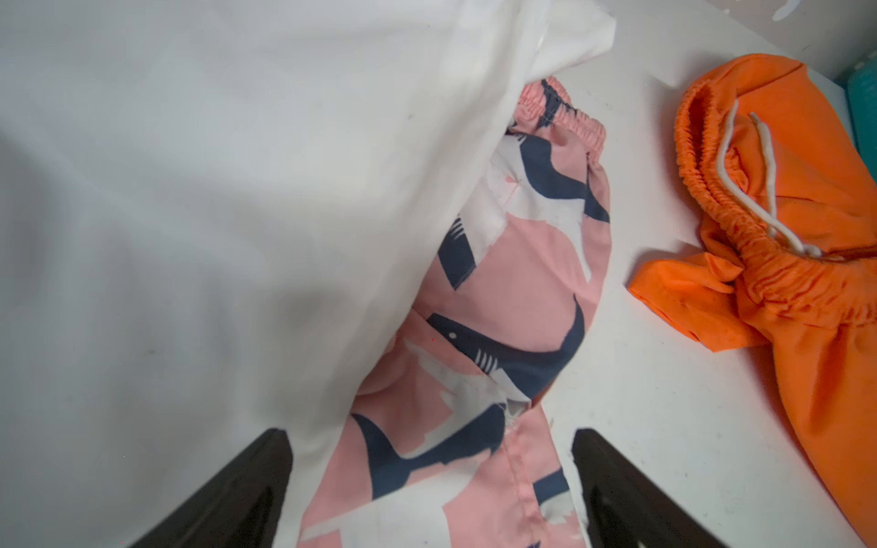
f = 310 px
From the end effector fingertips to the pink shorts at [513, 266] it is 89 mm.
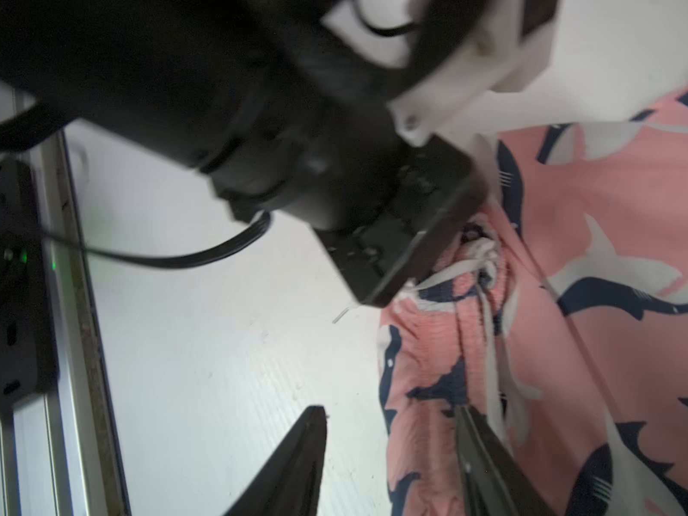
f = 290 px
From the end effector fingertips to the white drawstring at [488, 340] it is 83 mm.
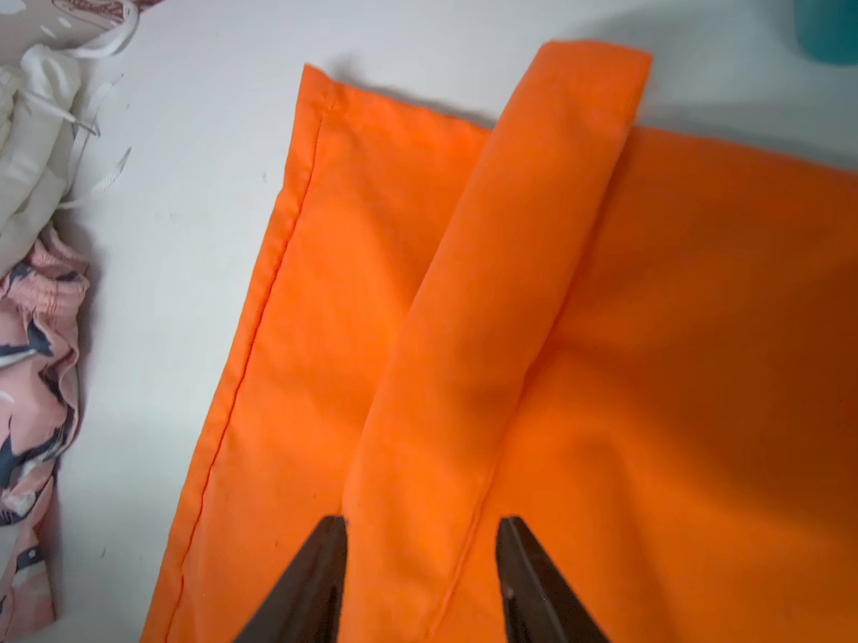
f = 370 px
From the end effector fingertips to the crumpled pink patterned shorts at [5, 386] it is 330 mm.
